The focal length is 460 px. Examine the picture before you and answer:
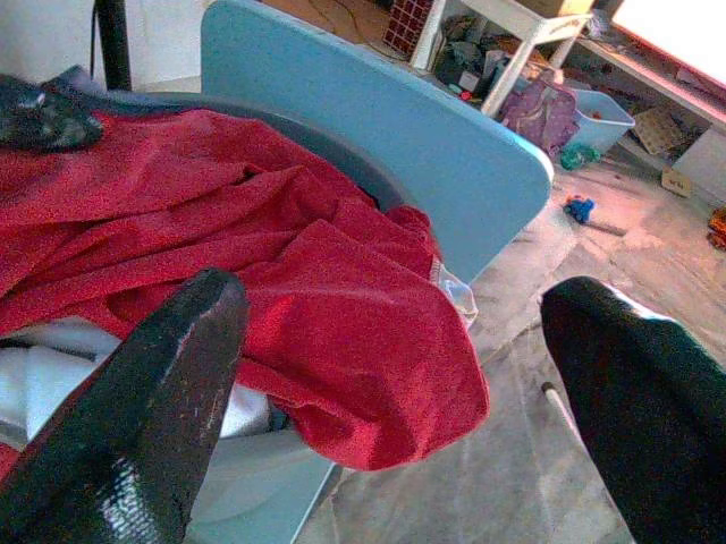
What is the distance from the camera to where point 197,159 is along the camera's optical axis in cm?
25.2

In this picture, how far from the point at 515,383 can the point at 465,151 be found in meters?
0.724

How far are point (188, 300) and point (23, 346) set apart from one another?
14.8 cm

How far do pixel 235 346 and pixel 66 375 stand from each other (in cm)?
11.8

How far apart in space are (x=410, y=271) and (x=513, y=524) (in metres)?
0.727

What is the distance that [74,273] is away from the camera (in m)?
0.191

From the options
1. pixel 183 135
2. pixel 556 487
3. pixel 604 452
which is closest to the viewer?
pixel 604 452

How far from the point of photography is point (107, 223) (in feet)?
0.661

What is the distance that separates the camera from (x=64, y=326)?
188 millimetres

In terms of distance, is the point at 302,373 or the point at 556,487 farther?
the point at 556,487

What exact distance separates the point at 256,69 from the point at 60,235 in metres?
0.285

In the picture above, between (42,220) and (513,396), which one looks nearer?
(42,220)

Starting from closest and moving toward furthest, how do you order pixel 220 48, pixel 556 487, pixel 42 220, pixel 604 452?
pixel 604 452 < pixel 42 220 < pixel 220 48 < pixel 556 487

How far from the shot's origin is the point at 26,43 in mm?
919

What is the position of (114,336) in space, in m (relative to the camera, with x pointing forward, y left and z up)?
(0.190, 0.104, -0.028)

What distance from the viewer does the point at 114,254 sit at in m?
0.200

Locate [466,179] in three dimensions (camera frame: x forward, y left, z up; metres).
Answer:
(0.386, -0.089, 0.075)

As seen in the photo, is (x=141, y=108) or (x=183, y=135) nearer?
(x=183, y=135)

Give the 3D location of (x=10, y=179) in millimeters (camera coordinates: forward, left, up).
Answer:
(209, 161, 41)

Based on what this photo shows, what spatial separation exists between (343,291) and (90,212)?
11.7cm

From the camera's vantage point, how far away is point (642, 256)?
1.399 m

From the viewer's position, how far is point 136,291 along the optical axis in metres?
0.200

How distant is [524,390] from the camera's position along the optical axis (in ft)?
3.166
